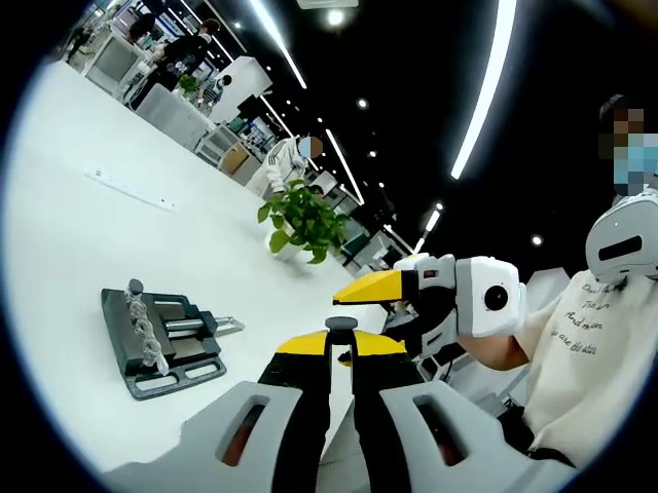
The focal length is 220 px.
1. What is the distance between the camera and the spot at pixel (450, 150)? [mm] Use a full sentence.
From where the picture was taken, the spot at pixel (450, 150) is about 2926mm away.
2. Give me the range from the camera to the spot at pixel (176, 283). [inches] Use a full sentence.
The camera is separated from the spot at pixel (176, 283) by 11.2in.
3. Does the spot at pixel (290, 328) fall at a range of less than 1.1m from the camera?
yes
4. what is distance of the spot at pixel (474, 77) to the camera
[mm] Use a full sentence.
The estimated depth of the spot at pixel (474, 77) from the camera is 1564mm.
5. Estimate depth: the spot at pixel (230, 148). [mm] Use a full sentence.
The depth of the spot at pixel (230, 148) is 2930mm.
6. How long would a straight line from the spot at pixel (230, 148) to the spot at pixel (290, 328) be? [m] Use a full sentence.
Measured in 3D, the distance from the spot at pixel (230, 148) to the spot at pixel (290, 328) is 3.336m.
